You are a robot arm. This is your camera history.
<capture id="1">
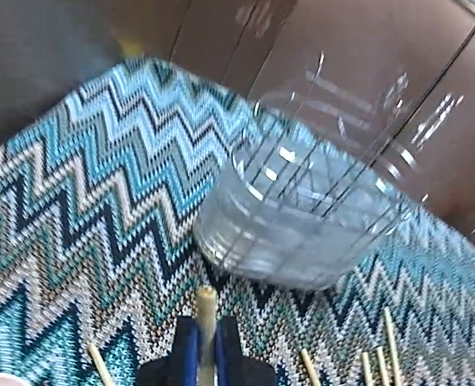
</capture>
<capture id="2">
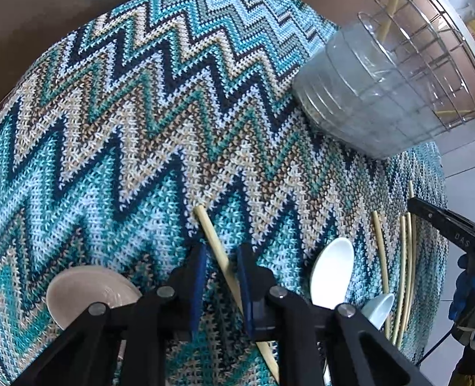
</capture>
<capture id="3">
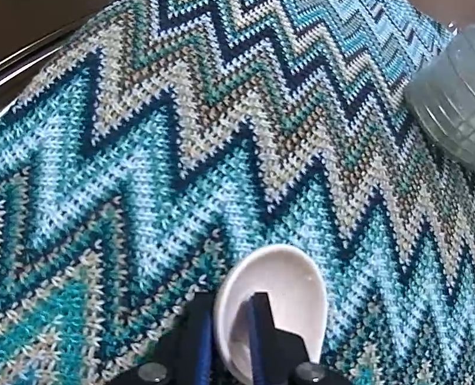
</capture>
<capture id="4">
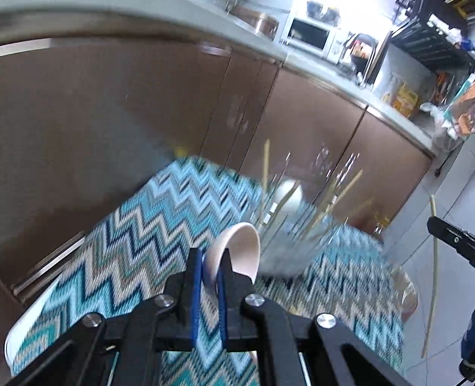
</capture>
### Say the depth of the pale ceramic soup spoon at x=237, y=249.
The depth is 13.7 centimetres.

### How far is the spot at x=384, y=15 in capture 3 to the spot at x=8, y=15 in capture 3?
I get 33.9 centimetres.

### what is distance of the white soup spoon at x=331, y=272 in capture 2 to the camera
About 13.7 centimetres from the camera.

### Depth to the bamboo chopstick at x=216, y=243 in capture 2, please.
12.1 centimetres or so.

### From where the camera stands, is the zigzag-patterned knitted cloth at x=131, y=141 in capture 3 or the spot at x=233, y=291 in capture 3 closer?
I'd say the spot at x=233, y=291 in capture 3.

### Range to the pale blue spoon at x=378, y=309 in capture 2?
Around 13.8 centimetres.

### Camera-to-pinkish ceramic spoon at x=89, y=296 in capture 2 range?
Around 7.3 centimetres.

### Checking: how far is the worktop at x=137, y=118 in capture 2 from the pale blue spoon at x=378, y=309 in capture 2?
22.4 centimetres

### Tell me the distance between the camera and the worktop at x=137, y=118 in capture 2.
Depth: 12.2 centimetres.

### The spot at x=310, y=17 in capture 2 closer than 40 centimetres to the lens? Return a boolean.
true

